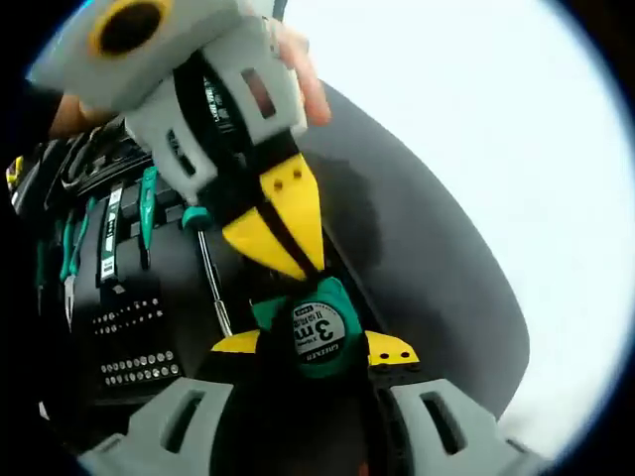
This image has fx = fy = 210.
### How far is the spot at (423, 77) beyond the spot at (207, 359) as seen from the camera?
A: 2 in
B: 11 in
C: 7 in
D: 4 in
C: 7 in

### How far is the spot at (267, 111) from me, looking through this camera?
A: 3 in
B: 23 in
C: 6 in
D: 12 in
A: 3 in

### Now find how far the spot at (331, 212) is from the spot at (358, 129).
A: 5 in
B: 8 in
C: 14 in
B: 8 in

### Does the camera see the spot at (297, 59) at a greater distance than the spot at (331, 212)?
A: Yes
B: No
B: No

